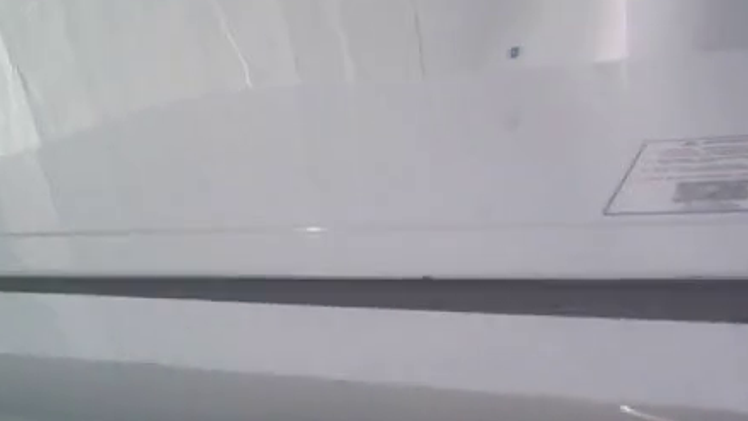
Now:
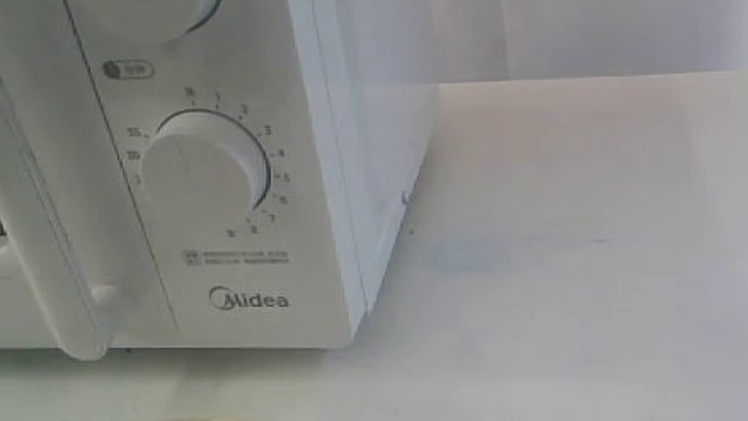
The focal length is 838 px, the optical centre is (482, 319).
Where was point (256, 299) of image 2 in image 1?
out of view
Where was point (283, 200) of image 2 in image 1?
out of view
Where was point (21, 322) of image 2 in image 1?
out of view
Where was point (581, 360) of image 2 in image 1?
out of view
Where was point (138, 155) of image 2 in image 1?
out of view
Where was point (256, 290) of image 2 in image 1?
out of view
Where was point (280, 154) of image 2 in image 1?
out of view
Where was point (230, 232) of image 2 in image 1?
out of view
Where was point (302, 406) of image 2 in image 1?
out of view
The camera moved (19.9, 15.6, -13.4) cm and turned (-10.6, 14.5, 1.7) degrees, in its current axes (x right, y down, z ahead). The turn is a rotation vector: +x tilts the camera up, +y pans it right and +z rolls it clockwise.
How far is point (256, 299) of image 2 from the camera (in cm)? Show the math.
Match in image 1: out of view, so can't triangulate
Estimated depth ≈ 37.1 cm
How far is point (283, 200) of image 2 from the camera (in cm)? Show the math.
Match in image 1: out of view, so can't triangulate
Estimated depth ≈ 33.8 cm
